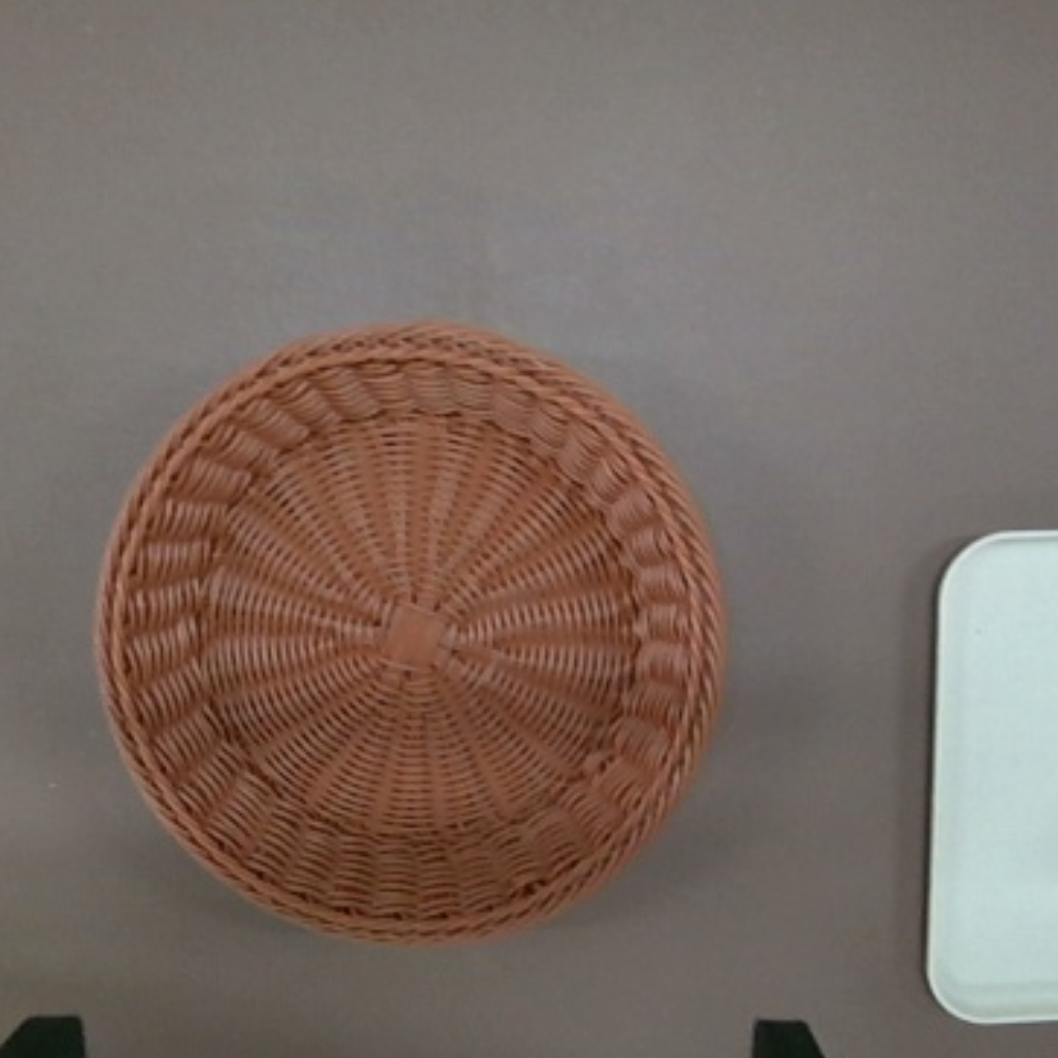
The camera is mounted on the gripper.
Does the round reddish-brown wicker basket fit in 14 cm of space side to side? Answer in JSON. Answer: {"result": false}
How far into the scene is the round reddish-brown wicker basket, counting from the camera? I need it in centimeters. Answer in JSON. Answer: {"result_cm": 56}
